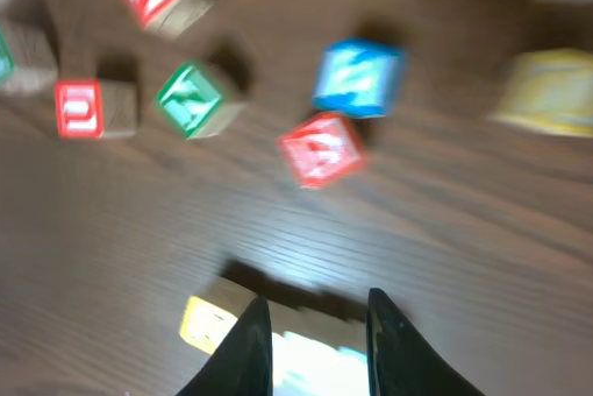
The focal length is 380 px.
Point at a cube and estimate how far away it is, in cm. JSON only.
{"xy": [362, 63], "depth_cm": 17.1}
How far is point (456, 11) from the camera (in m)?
0.187
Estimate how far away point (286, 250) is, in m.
0.229
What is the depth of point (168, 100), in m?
0.196
